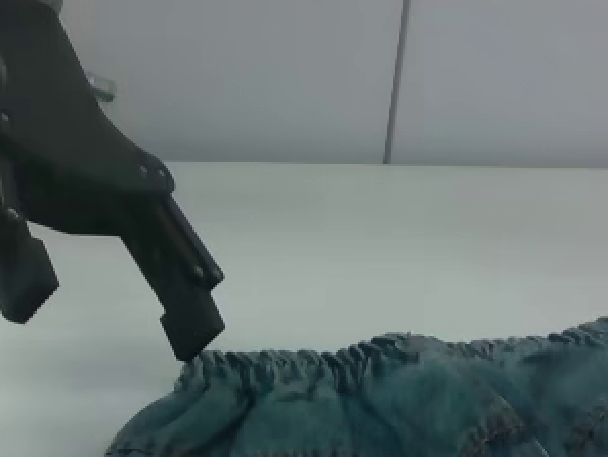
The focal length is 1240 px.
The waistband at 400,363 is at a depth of 537 mm.
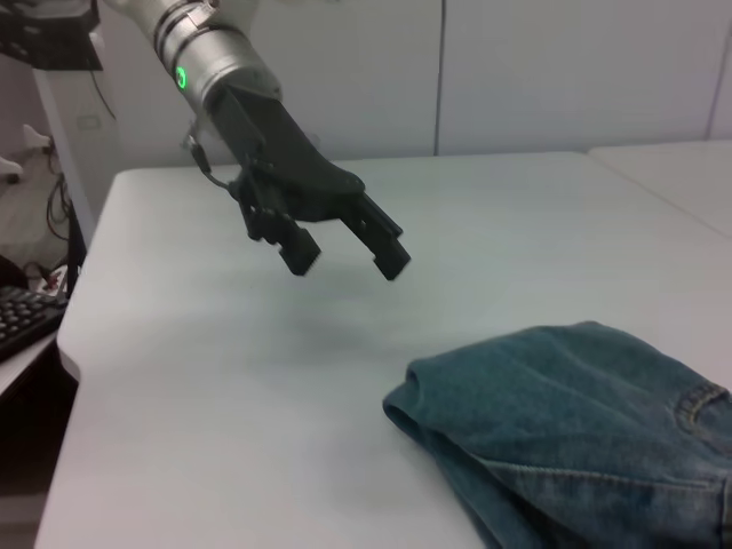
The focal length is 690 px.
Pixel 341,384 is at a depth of 445 mm.
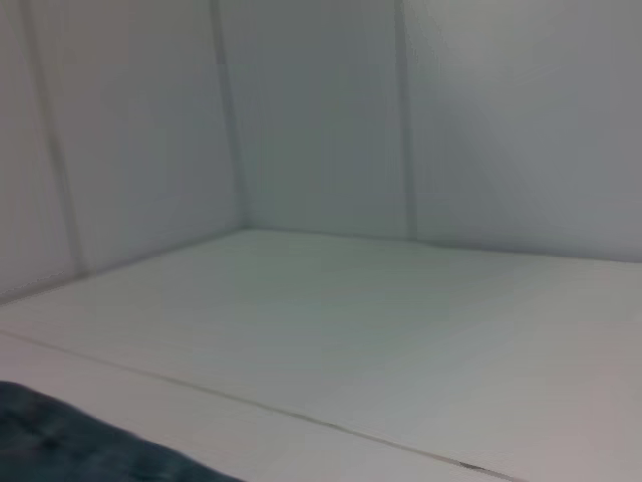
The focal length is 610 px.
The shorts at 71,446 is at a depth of 450 mm.
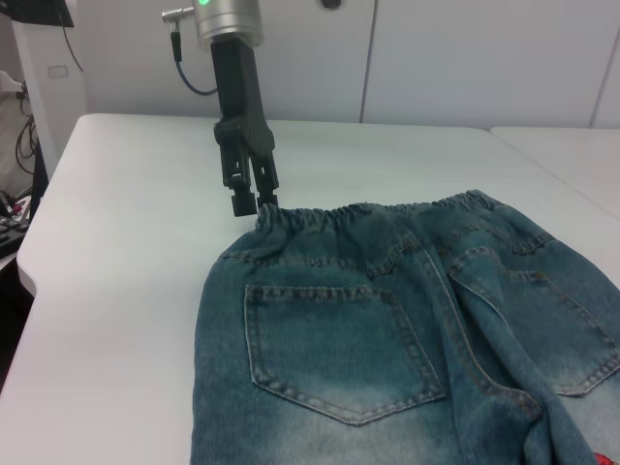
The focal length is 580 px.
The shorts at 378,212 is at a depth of 519 mm.
